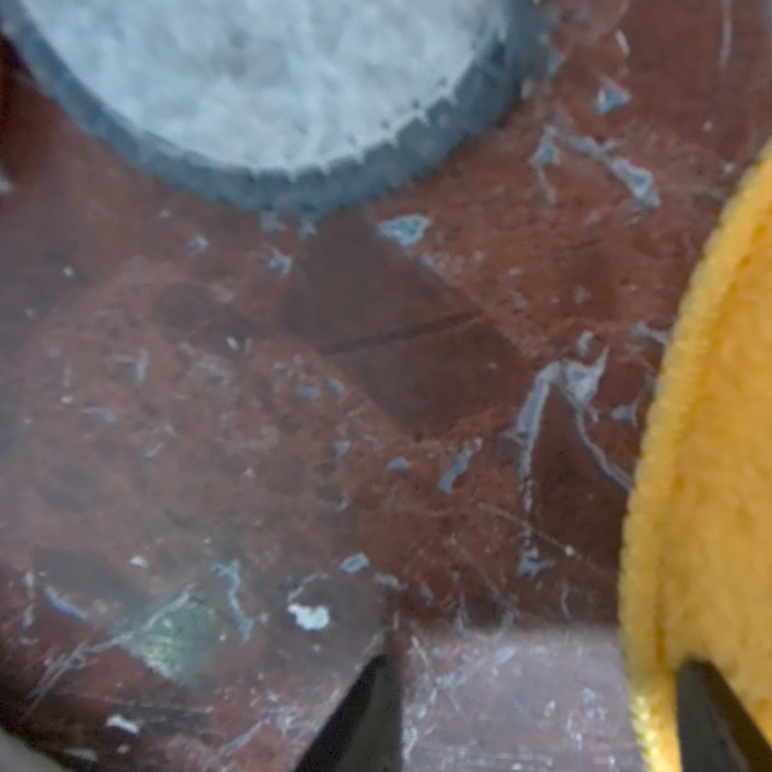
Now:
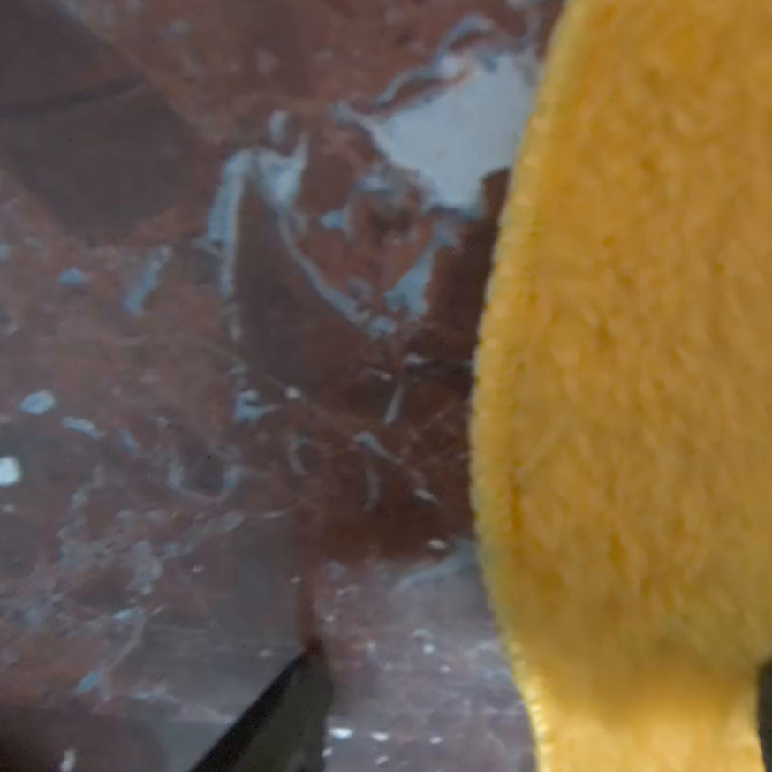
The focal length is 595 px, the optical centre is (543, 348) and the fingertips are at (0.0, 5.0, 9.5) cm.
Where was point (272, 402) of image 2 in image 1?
[551, 558]
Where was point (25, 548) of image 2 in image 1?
[324, 680]
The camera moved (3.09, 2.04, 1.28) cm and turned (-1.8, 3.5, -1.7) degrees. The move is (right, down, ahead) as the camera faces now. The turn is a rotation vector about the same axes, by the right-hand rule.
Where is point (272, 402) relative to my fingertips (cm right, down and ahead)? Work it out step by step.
In image 1: (551, 558)
Lens distortion: small
Without the rotation = (551, 558) rotated by (1.8, -3.5, 1.7) degrees = (509, 537)
Parallax in x = 509 − 272 = 237 px
Pixels from centre = 509 − 543 = -34 px
Depth = (focal length × move right − pixels from centre × move ahead) / parallax = (595 × 3.09 − (-34) × 1.28) / 237 = (1838.55 − (-43.52)) / 237 = 1882.07 / 237 = 7.9 cm
Right of the camera = (x − centre x) × depth / focal length = (272 − 543) × 7.9 / 595 = -3.6 cm
Down from the camera = (y − centre y) × depth / focal length = (402 − 348) × 7.9 / 595 = 0.7 cm
From the fingertips = (right, down, depth) − fingertips = (-3.6, 0.7, 7.9) − (0.0, 5.0, 9.5) = (-3.6, -4.3, -1.6) cm
Between the fingers? no
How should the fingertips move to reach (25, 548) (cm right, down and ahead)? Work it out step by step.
In image 1: (324, 680)
Lens distortion: small
Without the rotation = (324, 680) rotated by (1.8, -3.5, 1.7) degrees = (276, 657)
Parallax in x = 276 − 25 = 251 px
Pixels from centre = 276 − 543 = -267 px
Depth = (focal length × move right − pixels from centre × move ahead) / parallax = (595 × 3.09 − (-267) × 1.28) / 251 = (1838.55 − (-341.76)) / 251 = 2180.31 / 251 = 8.7 cm
Right of the camera ≈ -7.6 cm
Down from the camera ≈ 2.7 cm
From the fingertips = (right, down, depth) − fingertips = (-7.6, 2.7, 8.7) − (0.0, 5.0, 9.5) = (-7.6, -2.3, -0.8) cm
Between the fingers? no
